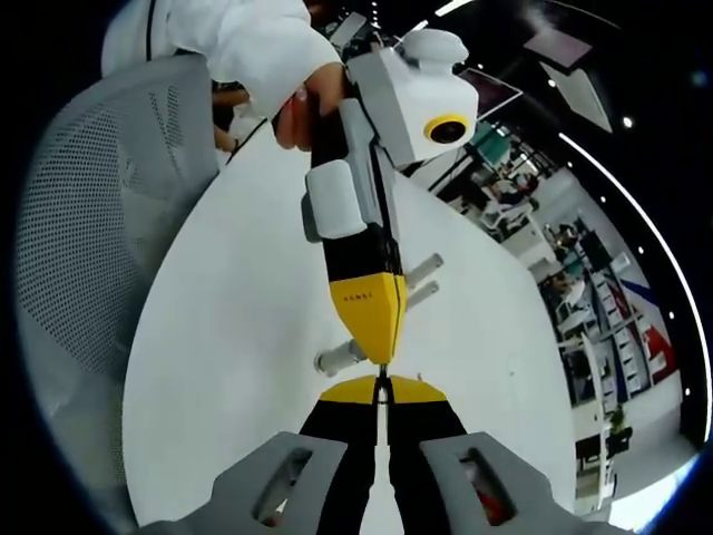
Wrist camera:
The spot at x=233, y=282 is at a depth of 20 centimeters.
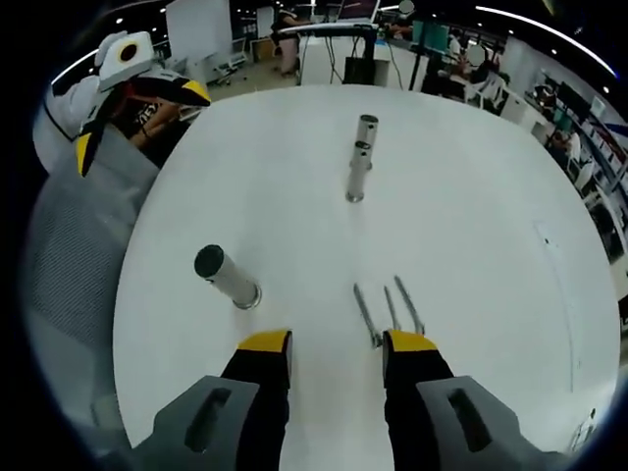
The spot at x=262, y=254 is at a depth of 17 centimeters.
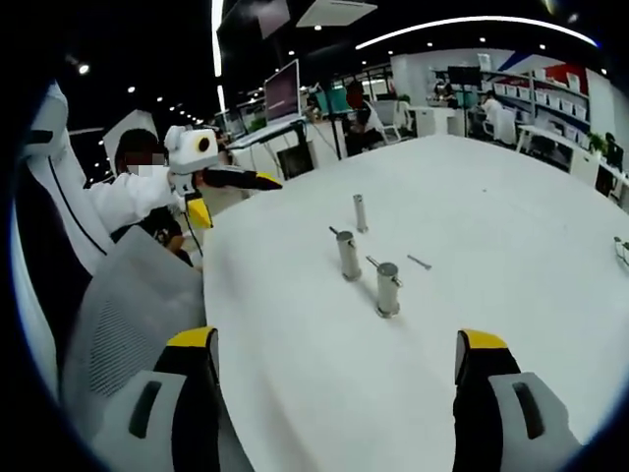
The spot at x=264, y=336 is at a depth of 22 centimeters.
